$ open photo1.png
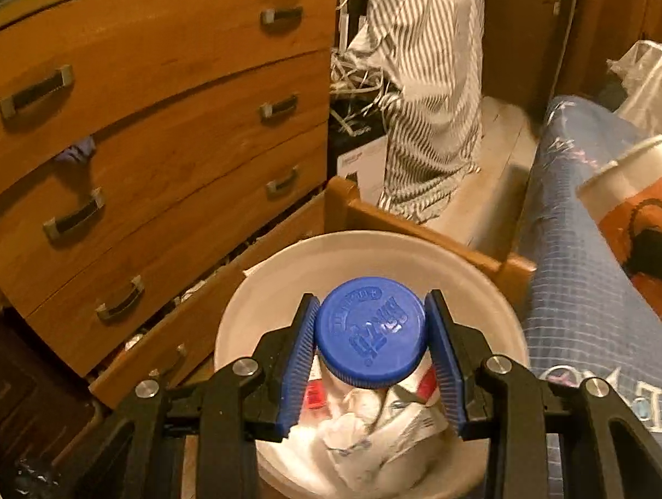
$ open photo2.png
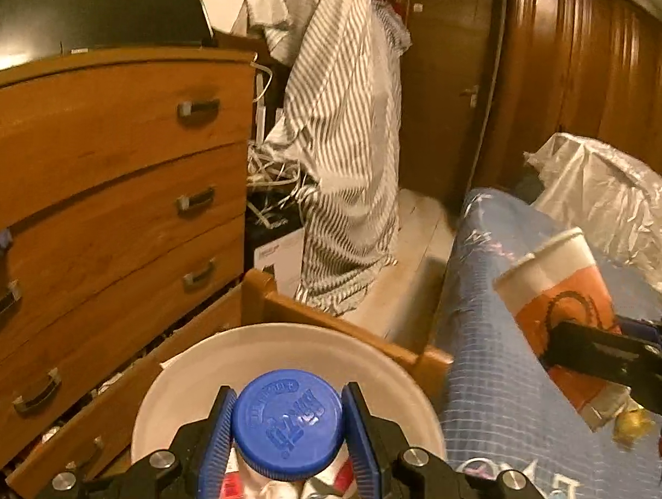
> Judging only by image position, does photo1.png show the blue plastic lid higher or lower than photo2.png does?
higher
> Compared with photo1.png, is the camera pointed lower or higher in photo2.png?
higher
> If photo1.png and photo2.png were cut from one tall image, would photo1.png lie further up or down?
down
